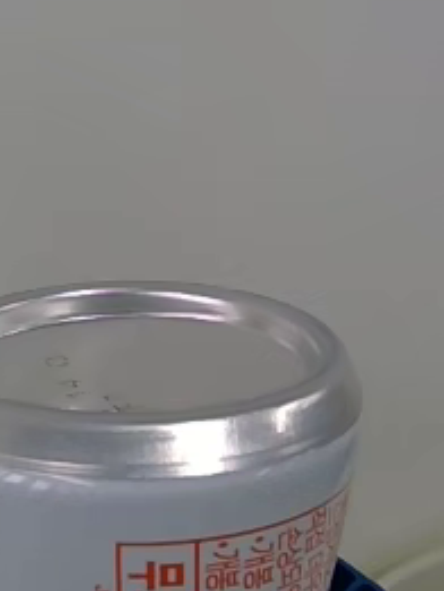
Depth to point (254, 245), please.
=> 28.5 centimeters
Of the two, point (322, 5) and point (356, 254), which is closest to the camera?
=> point (322, 5)
What distance separates point (100, 229) from the camera?
=> 25.3 centimeters
Depth of point (250, 1) from the viewer?
=> 25.5 centimeters
In the actual world, point (254, 245) is how far from point (322, 5)?
=> 7.5 centimeters
i need the depth for point (381, 39)
=> 28.4 centimeters
